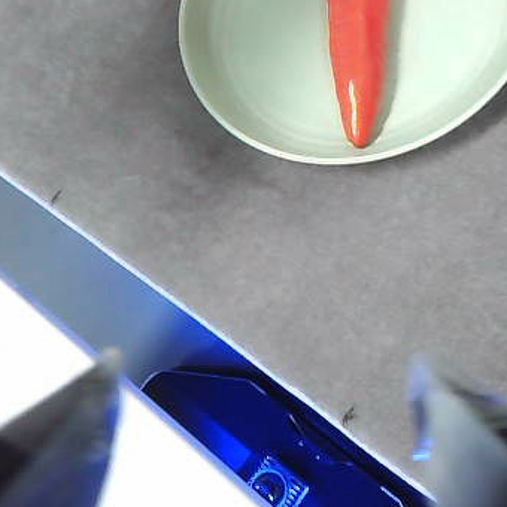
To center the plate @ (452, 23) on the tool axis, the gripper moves 0.100 m to the right and 0.052 m up.
